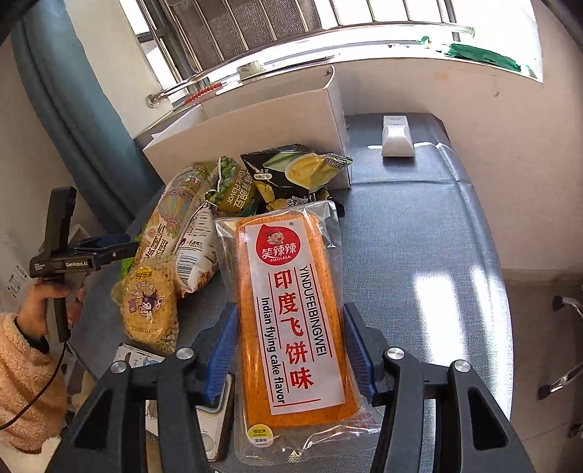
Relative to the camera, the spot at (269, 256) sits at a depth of 12.5 cm.
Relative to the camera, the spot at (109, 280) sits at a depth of 30.2 cm.
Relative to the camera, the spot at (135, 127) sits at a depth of 68.7 cm.
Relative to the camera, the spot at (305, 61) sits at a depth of 45.4 cm.
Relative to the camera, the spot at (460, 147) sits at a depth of 39.8 cm.
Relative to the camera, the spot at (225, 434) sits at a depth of 11.9 cm.
